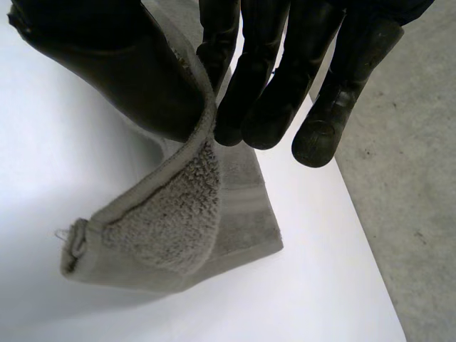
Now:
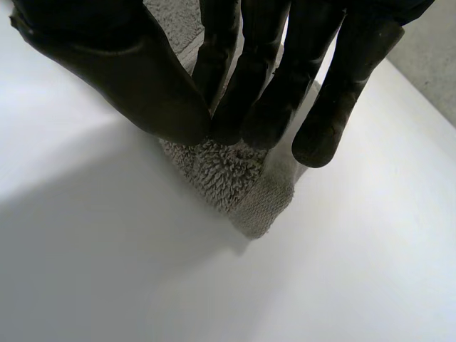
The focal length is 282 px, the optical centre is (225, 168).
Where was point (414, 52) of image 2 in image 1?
[373, 210]
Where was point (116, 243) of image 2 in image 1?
[107, 295]
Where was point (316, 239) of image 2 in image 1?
[208, 329]
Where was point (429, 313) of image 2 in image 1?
out of view
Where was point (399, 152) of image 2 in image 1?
[307, 289]
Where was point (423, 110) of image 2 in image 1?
[359, 258]
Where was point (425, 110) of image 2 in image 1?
[360, 259]
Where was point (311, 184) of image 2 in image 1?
[223, 295]
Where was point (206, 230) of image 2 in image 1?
[150, 302]
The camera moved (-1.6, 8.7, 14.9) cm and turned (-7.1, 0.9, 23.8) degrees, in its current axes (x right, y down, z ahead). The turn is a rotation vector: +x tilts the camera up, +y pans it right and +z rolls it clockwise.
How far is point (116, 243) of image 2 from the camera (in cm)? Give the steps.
Same point in image 1: (107, 295)
Lens distortion: small
Without the rotation = (107, 295) rotated by (7.1, -0.9, -23.8) degrees = (160, 291)
Disparity in y = 291 - 243 = 48 px
Pixels from centre = 291 - 168 = 123 px
Depth = (focal length * move down - pixels from centre * move ahead) / disparity = (282 * 8.7 - 123 * 14.9) / 48 = (2453.4 - 1832.7) / 48 = 620.7 / 48 = 12.9 cm
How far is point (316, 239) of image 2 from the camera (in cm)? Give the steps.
Same point in image 1: (208, 329)
Lens distortion: small
Without the rotation = (208, 329) rotated by (7.1, -0.9, -23.8) degrees = (260, 281)
Disparity in x = 260 - 316 = -56 px
Pixels from centre = 260 - 225 = 35 px
Depth = (focal length * move right - pixels from centre * move ahead) / disparity = (282 * (-1.6) - 35 * 14.9) / (-56) = (-451.2 - 521.5) / (-56) = -972.7 / (-56) = 17.4 cm
